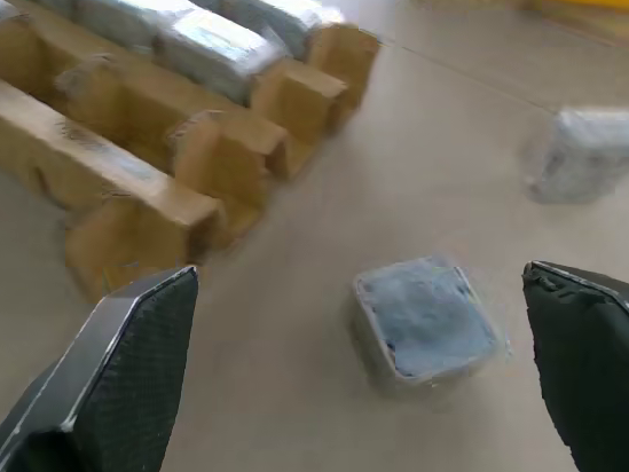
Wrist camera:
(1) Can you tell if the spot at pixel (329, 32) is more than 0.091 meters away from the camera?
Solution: Yep
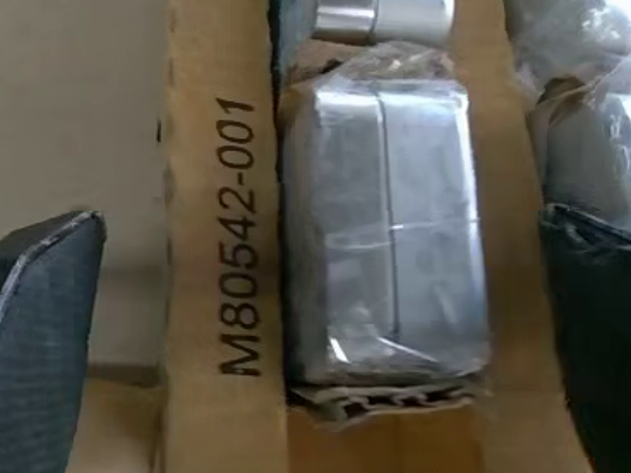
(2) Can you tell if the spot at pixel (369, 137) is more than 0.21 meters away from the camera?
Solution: Nope
